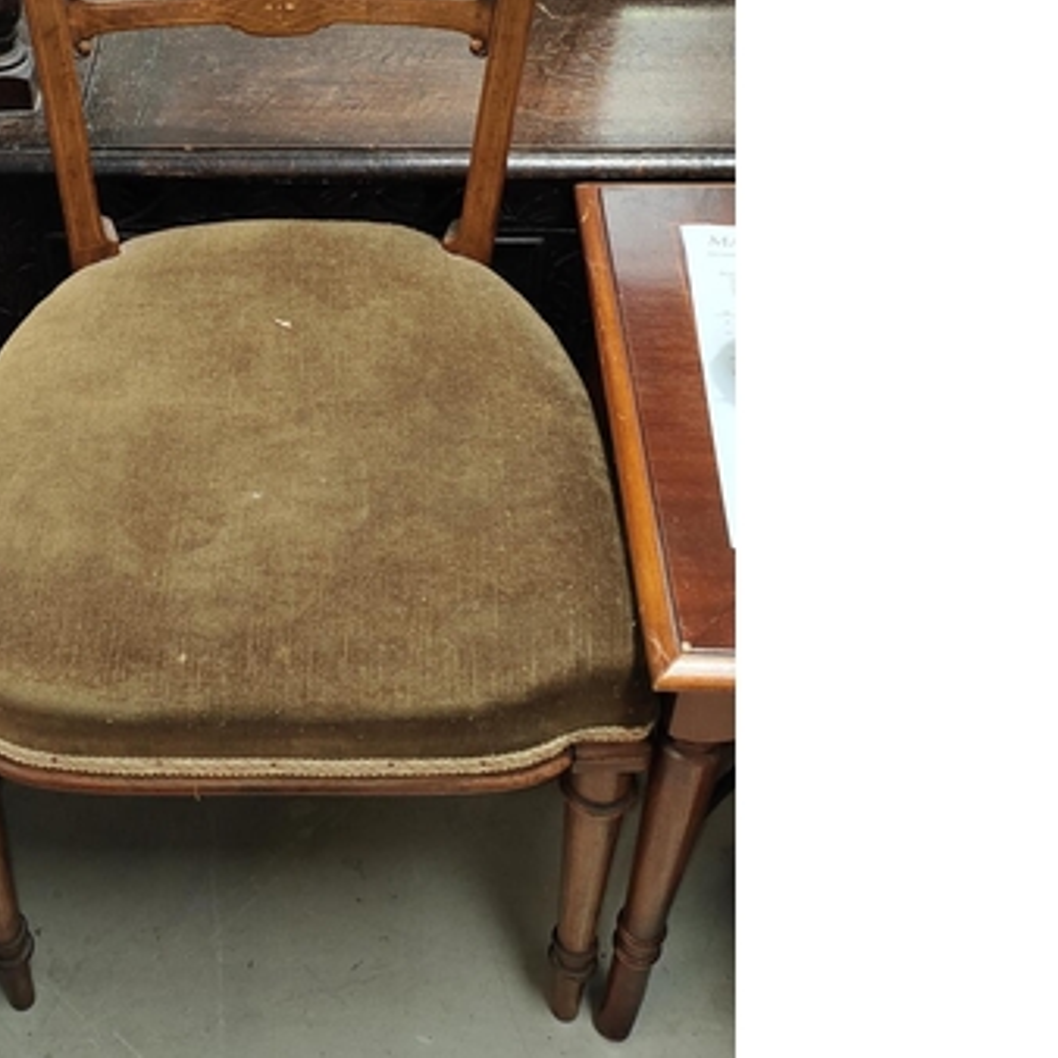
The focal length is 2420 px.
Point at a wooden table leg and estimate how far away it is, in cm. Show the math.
Position in the image: (658, 871)
Opposite edges: (611, 1037), (696, 743)
Apparent size = sqrt((696 - 611)**2 + (1037 - 743)**2) = 306 px
Real size ~ 19.3 cm
Distance from the camera = focal length * real size / apparent size = 2420 * 19.3 / 306 = 152.6 cm
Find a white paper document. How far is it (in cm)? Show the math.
Position in the image: (718, 345)
Opposite edges: (708, 226), (734, 546)
Apparent size = sqrt((734 - 708)**2 + (546 - 226)**2) = 321 px
Real size ~ 20.5 cm
Distance from the camera = focal length * real size / apparent size = 2420 * 20.5 / 321 = 154.5 cm
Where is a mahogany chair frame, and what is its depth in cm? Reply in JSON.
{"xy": [283, 7], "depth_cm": 160.2}
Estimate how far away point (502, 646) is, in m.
1.43
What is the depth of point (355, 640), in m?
1.43
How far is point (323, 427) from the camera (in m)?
1.54
